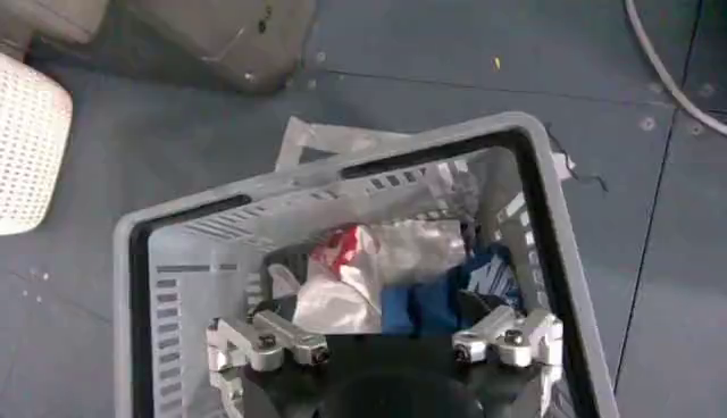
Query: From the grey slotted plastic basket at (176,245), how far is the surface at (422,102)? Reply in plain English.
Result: Roughly 34.6 cm.
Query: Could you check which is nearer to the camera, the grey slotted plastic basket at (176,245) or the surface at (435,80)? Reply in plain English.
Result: The grey slotted plastic basket at (176,245).
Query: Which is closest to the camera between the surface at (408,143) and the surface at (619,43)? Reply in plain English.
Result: The closer one is the surface at (408,143).
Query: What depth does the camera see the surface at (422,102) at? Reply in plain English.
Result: Estimated at 50.2 cm.
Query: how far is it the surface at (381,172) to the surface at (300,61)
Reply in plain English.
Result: About 35.7 cm apart.
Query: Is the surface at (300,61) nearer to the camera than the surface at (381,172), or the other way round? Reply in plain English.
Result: The surface at (381,172), I think.
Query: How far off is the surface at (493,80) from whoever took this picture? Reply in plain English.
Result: The surface at (493,80) sits about 47.5 cm away.
